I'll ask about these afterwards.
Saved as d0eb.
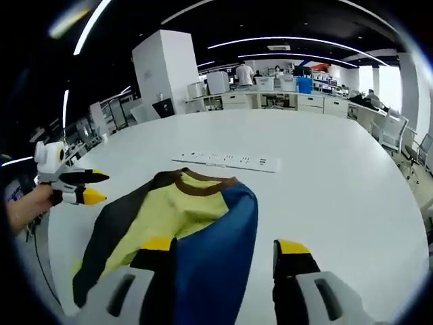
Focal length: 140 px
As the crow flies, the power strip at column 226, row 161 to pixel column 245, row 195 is 13.9cm.
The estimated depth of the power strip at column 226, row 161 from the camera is 35.2cm.
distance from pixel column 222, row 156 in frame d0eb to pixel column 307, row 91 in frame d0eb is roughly 207.2cm
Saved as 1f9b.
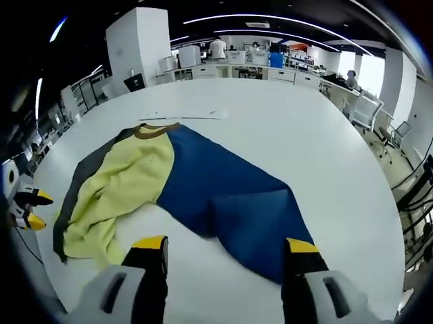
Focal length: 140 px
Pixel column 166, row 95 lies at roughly 57.8cm from the camera.
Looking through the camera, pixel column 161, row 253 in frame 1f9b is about 7.8cm away.
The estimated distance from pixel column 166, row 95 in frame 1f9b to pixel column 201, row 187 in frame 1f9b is 61.1cm.
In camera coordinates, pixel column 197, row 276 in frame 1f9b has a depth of 11.7cm.
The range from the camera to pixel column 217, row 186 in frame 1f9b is 19.1cm.
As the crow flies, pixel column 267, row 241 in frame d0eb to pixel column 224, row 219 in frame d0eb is 6.8cm.
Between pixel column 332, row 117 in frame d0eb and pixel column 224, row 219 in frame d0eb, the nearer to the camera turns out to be pixel column 224, row 219 in frame d0eb.
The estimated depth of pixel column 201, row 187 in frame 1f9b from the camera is 19.1cm.
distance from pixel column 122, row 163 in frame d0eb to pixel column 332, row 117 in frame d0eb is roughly 103.0cm
